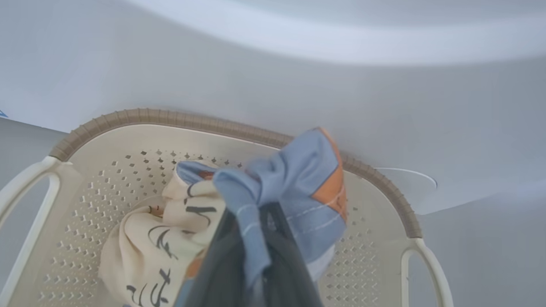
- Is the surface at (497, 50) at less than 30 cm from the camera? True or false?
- true
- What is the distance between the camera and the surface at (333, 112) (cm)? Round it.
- The depth is 22 cm.
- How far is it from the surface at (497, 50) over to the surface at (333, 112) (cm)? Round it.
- The distance is about 11 cm.
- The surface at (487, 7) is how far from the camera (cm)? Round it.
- Its depth is about 15 cm.
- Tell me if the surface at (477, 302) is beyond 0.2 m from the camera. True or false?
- true
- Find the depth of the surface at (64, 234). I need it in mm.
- Its depth is about 225 mm.
